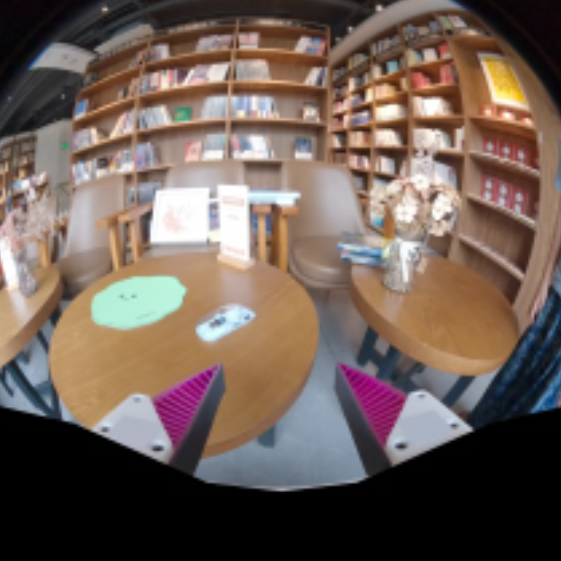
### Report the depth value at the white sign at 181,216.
approx. 107.2 cm

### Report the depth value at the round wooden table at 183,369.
approx. 32.0 cm

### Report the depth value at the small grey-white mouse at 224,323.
approx. 40.2 cm

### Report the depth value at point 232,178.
approx. 117.0 cm

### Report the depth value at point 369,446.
approx. 7.7 cm

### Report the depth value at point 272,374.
approx. 32.7 cm

